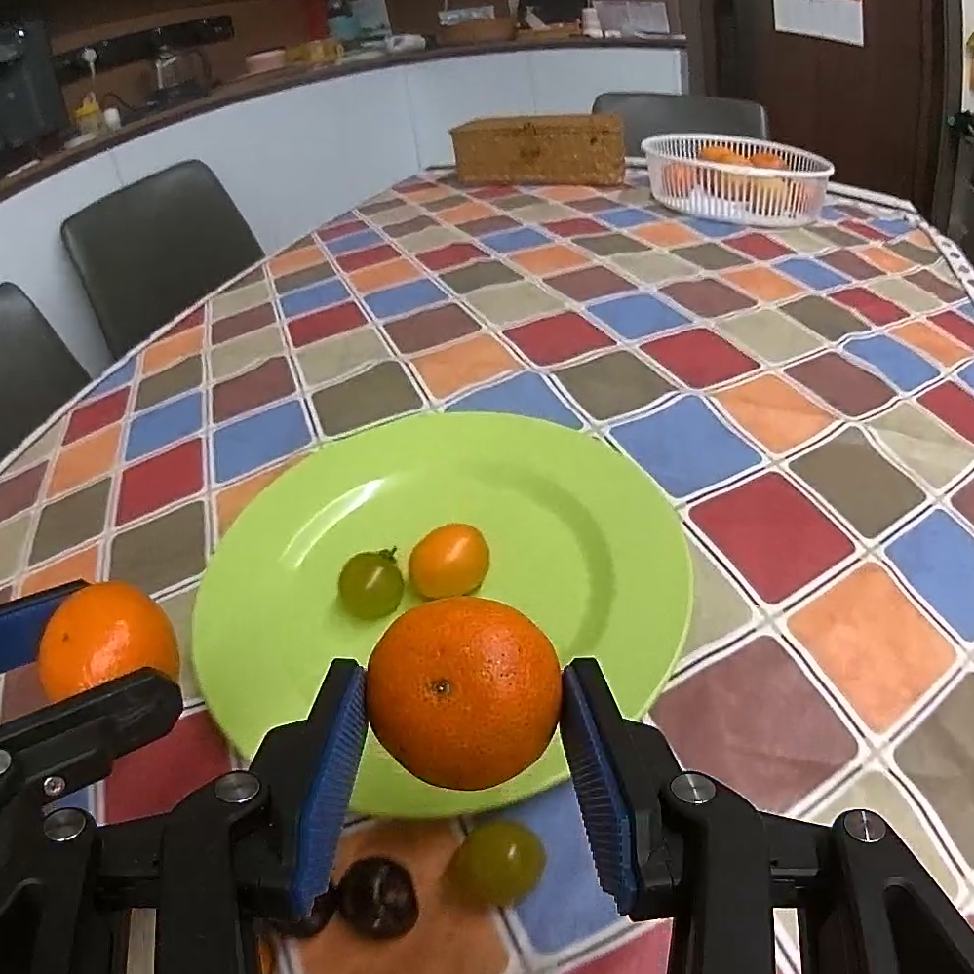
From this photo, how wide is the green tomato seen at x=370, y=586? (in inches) It measures about 1.1 in.
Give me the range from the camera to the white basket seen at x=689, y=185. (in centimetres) Depth: 63.0 cm.
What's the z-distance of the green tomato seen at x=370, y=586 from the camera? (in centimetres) 24.7 cm, roughly.
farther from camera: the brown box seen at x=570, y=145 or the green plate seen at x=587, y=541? The brown box is deeper.
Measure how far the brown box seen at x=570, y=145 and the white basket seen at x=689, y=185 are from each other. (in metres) Close to 0.205 m.
